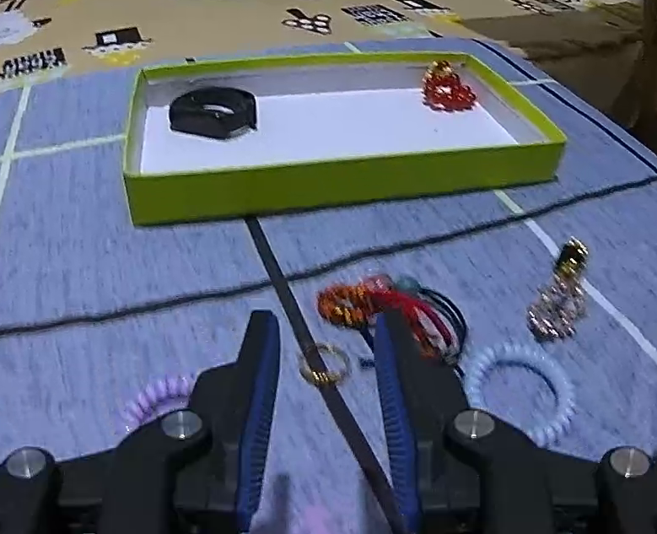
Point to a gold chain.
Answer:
[562, 301]

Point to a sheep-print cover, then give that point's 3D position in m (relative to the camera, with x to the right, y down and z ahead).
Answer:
[248, 8], at (-0.136, -0.430, 0.788)

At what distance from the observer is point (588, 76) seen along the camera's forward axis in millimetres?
746

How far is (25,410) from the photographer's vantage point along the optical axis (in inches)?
7.29

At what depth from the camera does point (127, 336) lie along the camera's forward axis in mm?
221

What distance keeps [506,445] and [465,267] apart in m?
0.20

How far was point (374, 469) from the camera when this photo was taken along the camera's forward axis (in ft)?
0.60

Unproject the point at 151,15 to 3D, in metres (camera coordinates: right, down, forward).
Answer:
(-0.298, -0.410, 0.754)

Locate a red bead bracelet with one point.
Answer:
(448, 94)

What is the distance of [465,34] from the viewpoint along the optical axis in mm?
748

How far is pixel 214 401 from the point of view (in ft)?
0.30

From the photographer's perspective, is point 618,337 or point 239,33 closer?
point 618,337

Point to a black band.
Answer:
(214, 115)

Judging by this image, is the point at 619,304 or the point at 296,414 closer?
the point at 296,414

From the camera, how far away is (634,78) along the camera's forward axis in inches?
30.90

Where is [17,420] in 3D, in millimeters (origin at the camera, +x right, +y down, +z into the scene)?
(-127, 68, 181)

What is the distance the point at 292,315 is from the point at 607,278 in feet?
0.58

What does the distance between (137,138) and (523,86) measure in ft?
1.14

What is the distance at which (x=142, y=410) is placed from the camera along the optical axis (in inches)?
7.63

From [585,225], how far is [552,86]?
0.734 ft

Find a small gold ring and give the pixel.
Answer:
(324,363)

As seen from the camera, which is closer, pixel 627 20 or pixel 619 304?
pixel 619 304

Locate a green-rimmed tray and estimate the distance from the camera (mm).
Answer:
(341, 183), 287 mm
